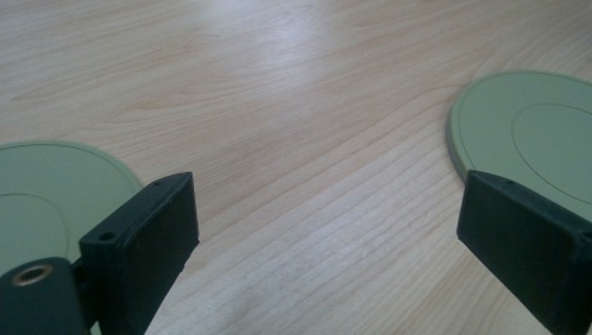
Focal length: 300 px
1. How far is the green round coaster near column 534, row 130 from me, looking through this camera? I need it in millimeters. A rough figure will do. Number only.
194
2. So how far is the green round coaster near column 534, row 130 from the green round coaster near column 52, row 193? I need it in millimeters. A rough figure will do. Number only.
292
